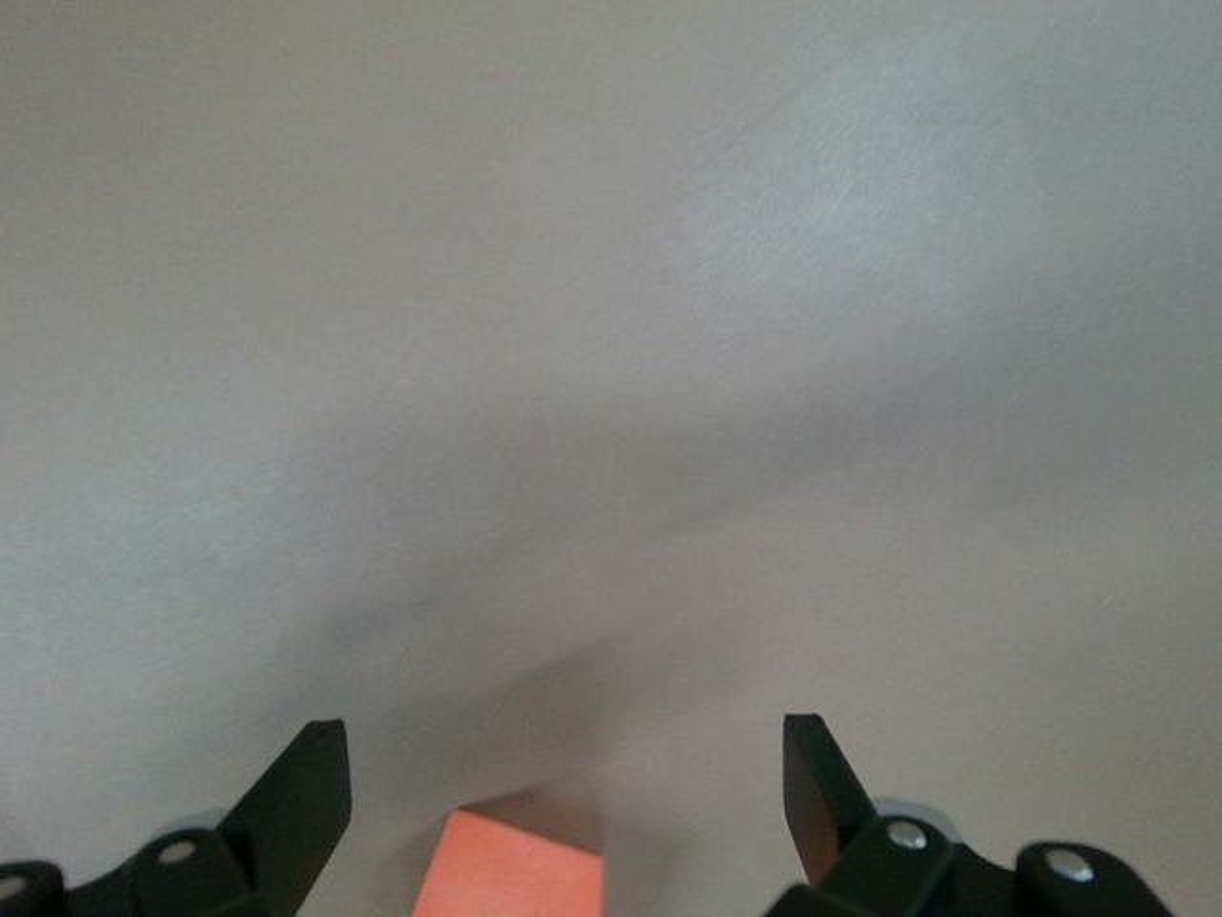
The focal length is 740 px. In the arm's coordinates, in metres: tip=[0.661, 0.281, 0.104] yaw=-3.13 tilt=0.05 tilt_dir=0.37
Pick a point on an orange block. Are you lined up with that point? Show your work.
Orange block: pixel (503, 870)
Spot straight below the gripper: (597, 585)
Error right in the picture ≈ -0.034 m
Error up in the picture ≈ -0.100 m
Picture right, in the arm's axes = (cos(yaw), sin(yaw)) = (cos(-3.13), sin(-3.13)) = (-1.000, -0.012)
Picture up, in the arm's axes = (-sin(yaw), cos(yaw)) = (0.012, -1.000)
Move = error right × picture right + error up × picture up = -0.034 × (-1.000, -0.012) + (-0.100) × (0.012, -1.000) = (0.033, 0.100) m
Goal = tip + move = (0.661, 0.281) + (0.033, 0.100) = (0.694, 0.381) m
Length of the move = √(0.033² + 0.100²) = 0.105 m
Lined up (within 0.02 m)? 0.105 ≥ 0.02, so no
